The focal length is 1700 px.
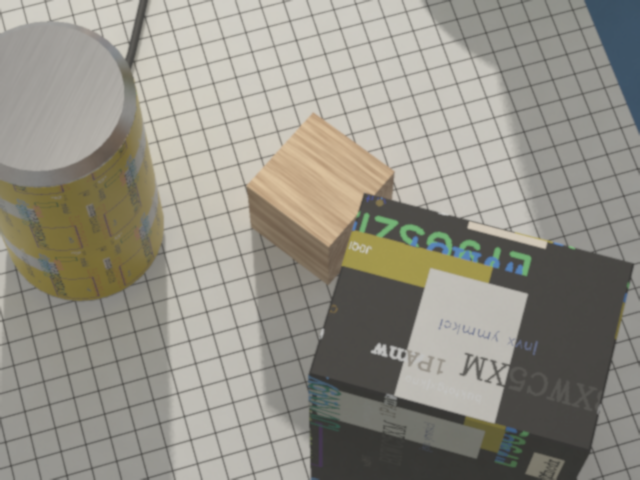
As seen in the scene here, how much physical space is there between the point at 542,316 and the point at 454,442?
0.05 m

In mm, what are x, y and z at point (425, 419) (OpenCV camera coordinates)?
(33, 56, 533)

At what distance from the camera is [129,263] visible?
0.68 meters

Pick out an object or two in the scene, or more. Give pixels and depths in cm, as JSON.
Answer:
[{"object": "box", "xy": [461, 351], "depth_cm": 52.9}]

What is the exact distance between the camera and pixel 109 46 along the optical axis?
612mm

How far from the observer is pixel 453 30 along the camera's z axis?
0.75 meters

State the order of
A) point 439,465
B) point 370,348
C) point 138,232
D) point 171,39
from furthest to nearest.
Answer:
point 171,39, point 138,232, point 439,465, point 370,348

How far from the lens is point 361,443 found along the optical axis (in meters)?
0.58

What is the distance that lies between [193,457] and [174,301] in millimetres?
67

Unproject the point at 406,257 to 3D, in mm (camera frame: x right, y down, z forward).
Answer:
(28, 6, 541)

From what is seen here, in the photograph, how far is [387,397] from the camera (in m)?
0.52

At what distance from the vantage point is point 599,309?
534 mm

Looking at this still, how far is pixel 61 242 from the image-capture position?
0.64 m

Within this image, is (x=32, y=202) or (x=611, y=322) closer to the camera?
(x=611, y=322)

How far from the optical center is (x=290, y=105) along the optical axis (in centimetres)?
73.7

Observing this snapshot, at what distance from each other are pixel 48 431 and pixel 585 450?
0.25 metres

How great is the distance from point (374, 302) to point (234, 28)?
251mm
